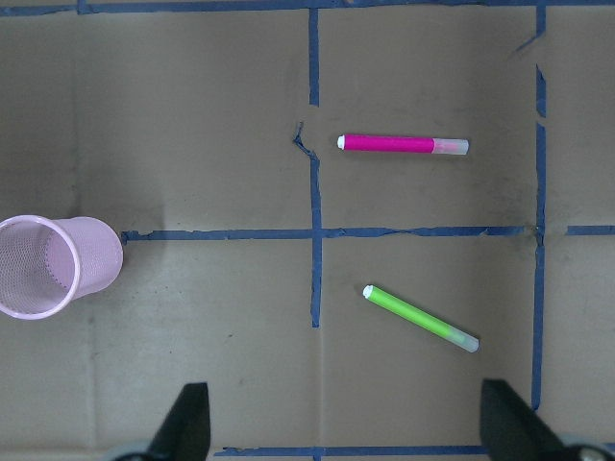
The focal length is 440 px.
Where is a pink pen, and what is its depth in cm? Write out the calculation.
Position in the image: (347, 141)
Edges: (337, 141), (468, 147)
Span in the image = sqrt((468 - 337)^2 + (147 - 141)^2) = 131 px
Actual span: about 13.5 cm
Distance from the camera = focal length * actual span / span in the image = 440 * 13.5 / 131 = 45.3 cm
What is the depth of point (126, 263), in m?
0.475
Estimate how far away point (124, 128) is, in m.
0.468
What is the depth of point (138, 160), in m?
0.470
